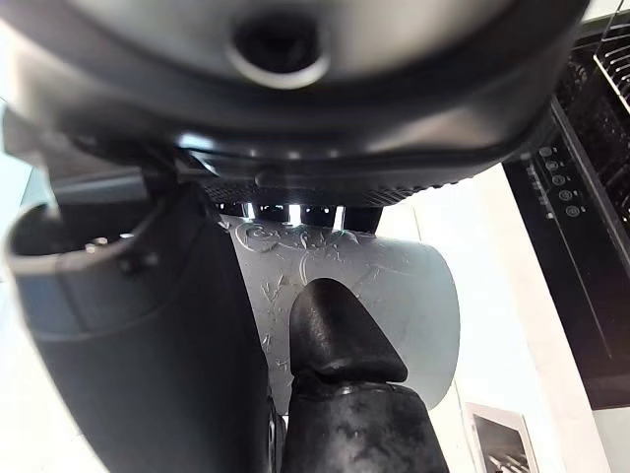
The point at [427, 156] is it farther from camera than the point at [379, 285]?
No
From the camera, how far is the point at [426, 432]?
6.2 cm
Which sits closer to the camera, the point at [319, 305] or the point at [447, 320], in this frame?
The point at [319, 305]
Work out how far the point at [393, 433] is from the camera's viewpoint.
5.9 cm
